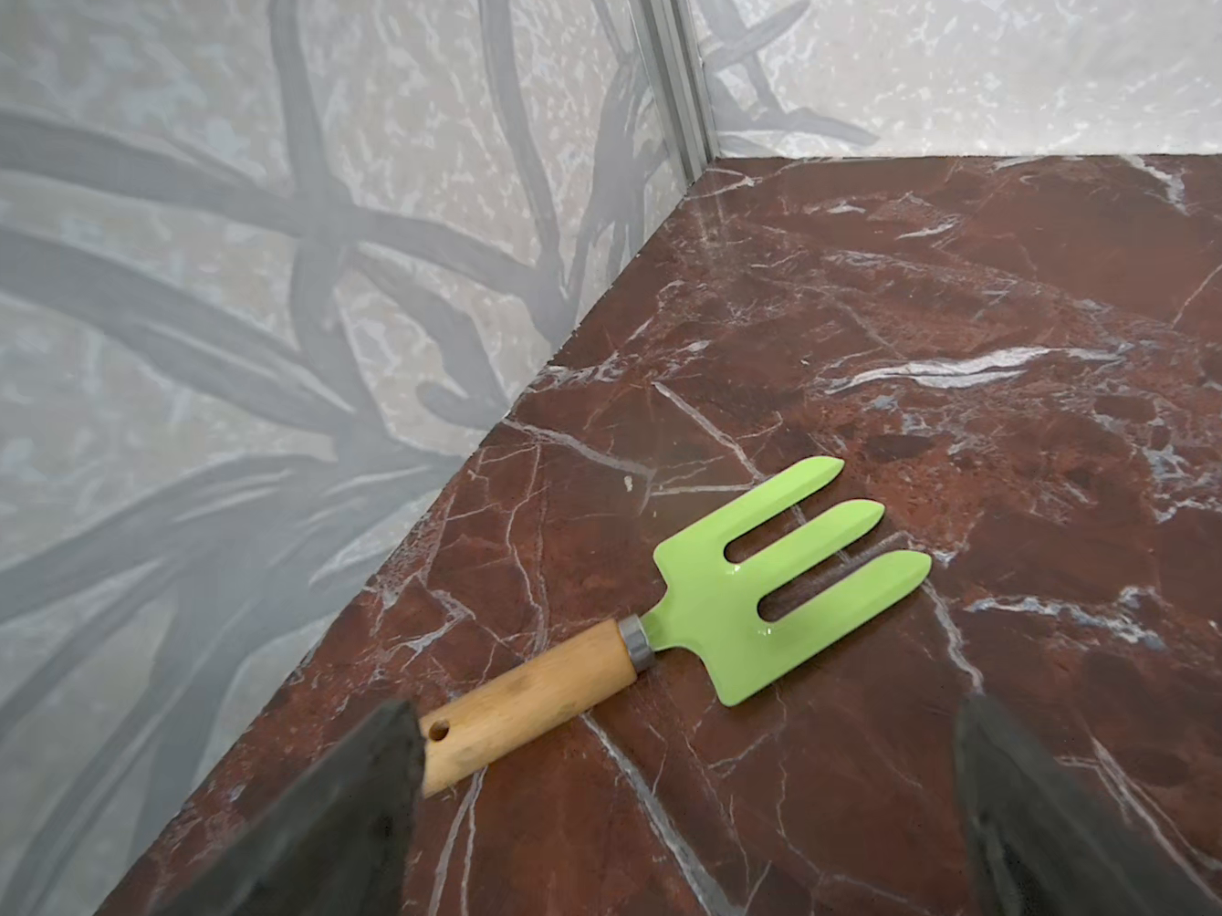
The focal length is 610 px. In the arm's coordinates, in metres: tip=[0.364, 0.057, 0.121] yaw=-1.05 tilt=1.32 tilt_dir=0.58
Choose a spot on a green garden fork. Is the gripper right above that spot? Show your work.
Green garden fork: pixel (770, 587)
Going straight down, the gripper lands at: (781, 902)
Gap right in the image ≈ 0.007 m
Gap up in the image ≈ 0.086 m
Image right, in the arm's axes = (cos(yaw), sin(yaw)) = (cos(-1.05), sin(-1.05)) = (0.498, -0.867)
Image up, in the arm's axes = (-sin(yaw), cos(yaw)) = (0.867, 0.498)
Move = gap right × image right + gap up × image up = 0.007 × (0.498, -0.867) + 0.086 × (0.867, 0.498) = (0.078, 0.037) m
New position = tip + move = (0.364, 0.057) + (0.078, 0.037) = (0.442, 0.094) m
Length of the move = √(0.078² + 0.037²) = 0.086 m
Lined up (within 0.02 m)? 0.086 ≥ 0.02, so no
